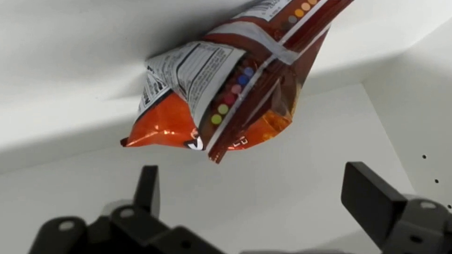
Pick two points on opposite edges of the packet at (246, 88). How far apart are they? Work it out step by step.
True size ≈ 7.8 cm
Endpoints: (214, 29), (272, 137)
Size in pixels = √((272 - 214)² + (137 - 29)²) = 123 px
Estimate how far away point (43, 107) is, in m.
0.268
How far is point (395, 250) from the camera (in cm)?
8.4
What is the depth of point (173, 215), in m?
0.404
